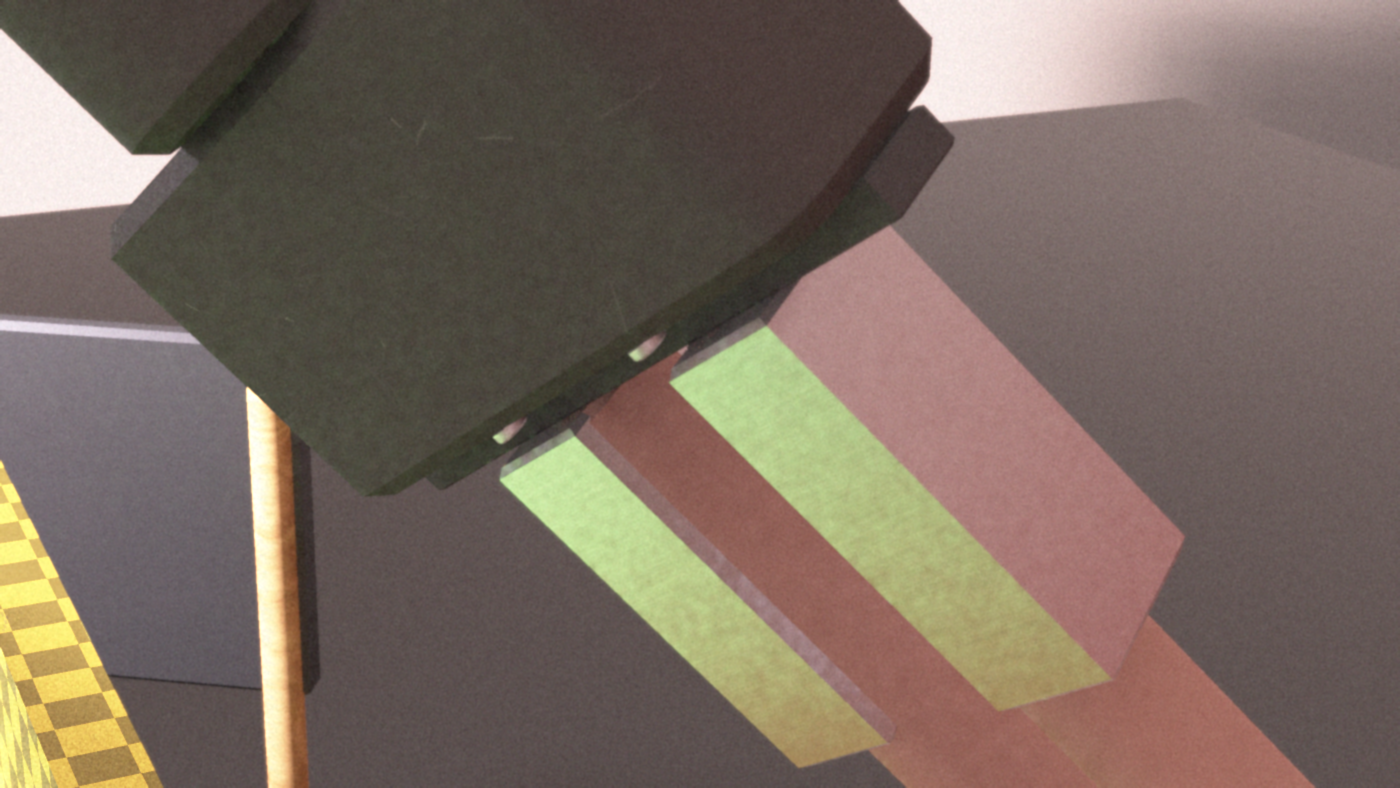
What distance separates the point at [184, 343] from the camera? Roughly is fine. 1.44 m
Range to the point at [205, 96]? Roughly is fine. 0.24 m
Quick one: depth of the point at [652, 301]? Roughly is fine. 0.24 m
How far off is the point at [468, 469] from the point at [184, 343]? Roughly is fine. 1.18 m
How far does the point at [487, 475] lie from the point of view of this shot? Roughly is fine. 3.41 m
What's the depth to the point at [468, 469]? Roughly is fine. 0.31 m
What's farther from the viewpoint: the point at [1240, 449] or the point at [1107, 568]? the point at [1240, 449]
